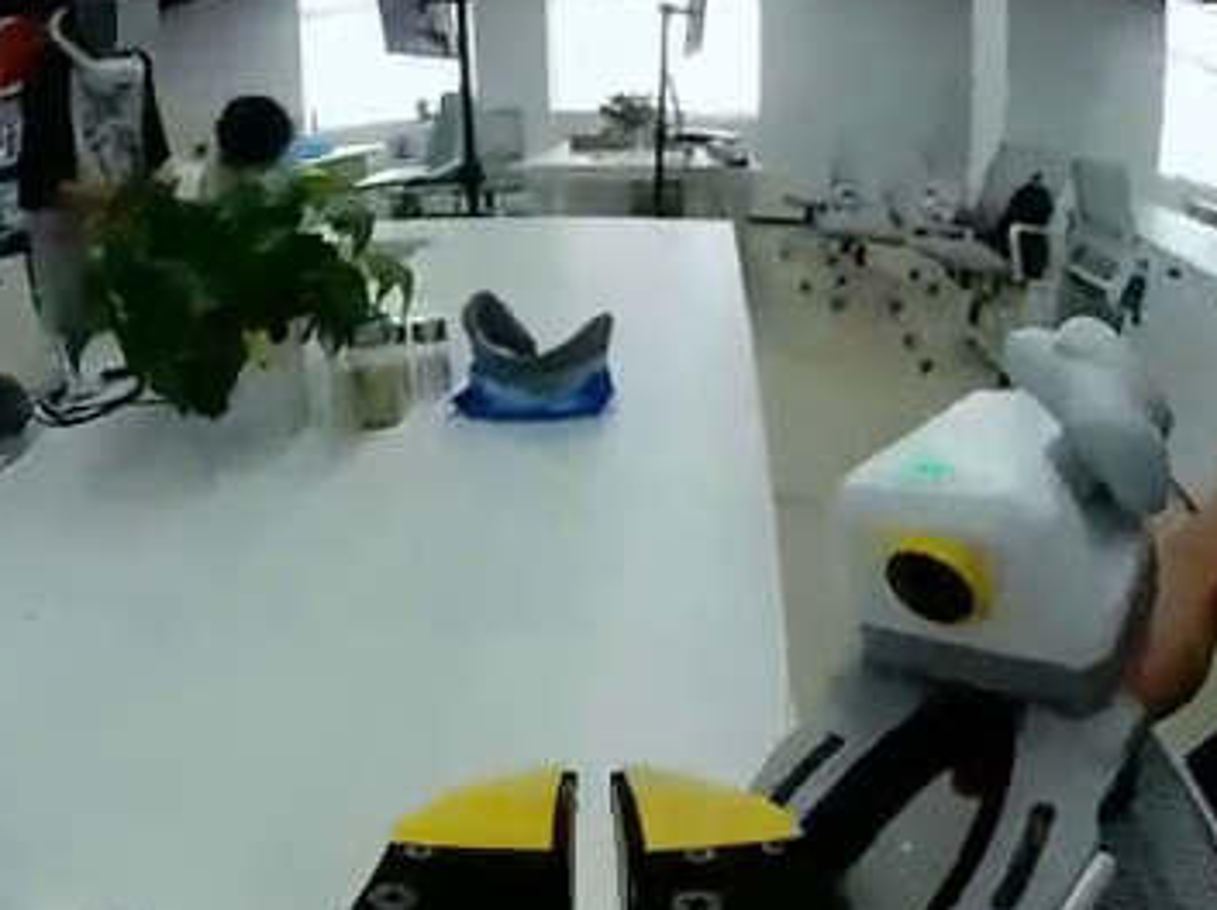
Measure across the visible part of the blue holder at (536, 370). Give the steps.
Actual size: about 15.5 cm
Opposite edges: (470, 354), (608, 366)
Apparent size = sqrt((608 - 470)^2 + (366 - 354)^2) = 139 px
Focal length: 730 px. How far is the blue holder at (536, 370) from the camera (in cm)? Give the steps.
Depth = focal length * actual size / apparent size = 730 * 15.5 / 139 = 81.4 cm
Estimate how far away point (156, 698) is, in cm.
42.6
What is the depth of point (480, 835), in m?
0.086
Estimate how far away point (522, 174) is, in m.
3.609
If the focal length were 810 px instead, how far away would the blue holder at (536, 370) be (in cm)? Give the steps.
Depth = focal length * actual size / apparent size = 810 * 15.5 / 139 = 90.3 cm
